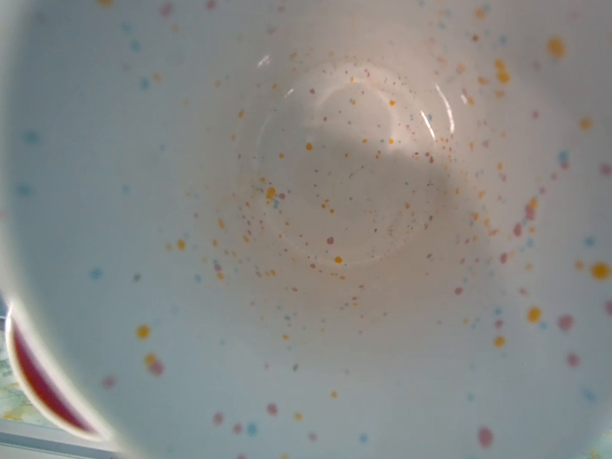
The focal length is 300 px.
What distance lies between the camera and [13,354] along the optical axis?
0.484 feet

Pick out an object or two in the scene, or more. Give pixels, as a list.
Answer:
- speckled cup [332, 184]

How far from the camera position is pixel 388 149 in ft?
0.382

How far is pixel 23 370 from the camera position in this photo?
0.488 ft

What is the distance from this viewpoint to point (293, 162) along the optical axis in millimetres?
123

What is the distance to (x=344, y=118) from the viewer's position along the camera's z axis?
0.117 meters

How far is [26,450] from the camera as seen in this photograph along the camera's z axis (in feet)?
0.872

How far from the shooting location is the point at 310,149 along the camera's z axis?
0.398 ft
